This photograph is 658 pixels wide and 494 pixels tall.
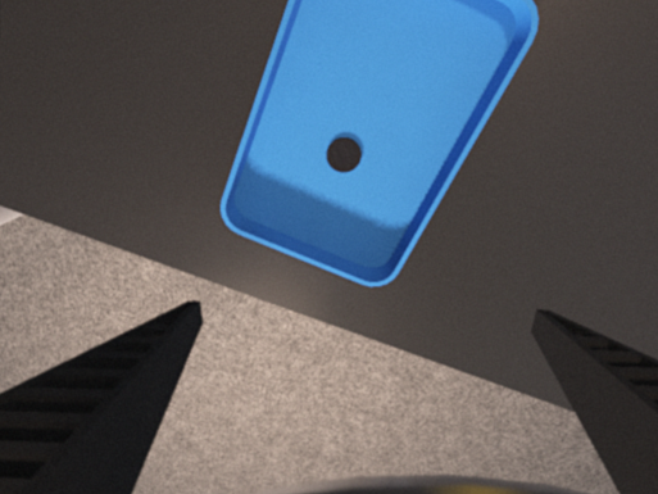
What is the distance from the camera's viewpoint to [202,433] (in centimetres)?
176.0

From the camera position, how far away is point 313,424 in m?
1.698

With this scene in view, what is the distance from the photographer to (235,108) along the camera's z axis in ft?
0.822

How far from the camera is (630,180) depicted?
257 millimetres

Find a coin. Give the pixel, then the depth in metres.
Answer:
(344, 154), 0.255 metres

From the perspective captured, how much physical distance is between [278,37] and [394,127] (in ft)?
0.292

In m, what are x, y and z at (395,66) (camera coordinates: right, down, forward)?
(0.041, -0.111, 0.232)

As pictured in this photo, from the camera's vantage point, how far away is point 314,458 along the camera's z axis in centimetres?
179.0

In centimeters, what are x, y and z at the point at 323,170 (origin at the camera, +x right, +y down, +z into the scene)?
(-0.3, -5.3, 26.2)

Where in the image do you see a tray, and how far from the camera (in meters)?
[377, 82], 0.237 meters

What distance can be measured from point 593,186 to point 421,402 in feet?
4.993

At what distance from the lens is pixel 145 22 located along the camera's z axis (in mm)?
231

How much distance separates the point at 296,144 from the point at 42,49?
0.173 meters

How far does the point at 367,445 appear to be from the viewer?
68.39 inches

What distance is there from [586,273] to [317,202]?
8.13 inches

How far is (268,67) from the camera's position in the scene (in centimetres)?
21.6
